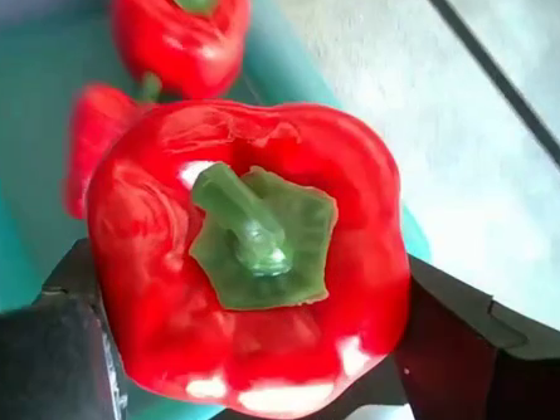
3D dist the red bell pepper at pixel <249, 254> to the spot at <356, 278>: 23 mm.
depth of the red bell pepper at pixel <249, 254>: 78 mm.
the spot at <44, 40> / the spot at <121, 204> distance: 236 mm.
distance from camera to the spot at <44, 40>: 250 mm.
distance the spot at <254, 179> to the spot at <415, 69>: 1467 mm.
depth margin the spot at <424, 179> over the spot at <102, 91>: 1088 mm.
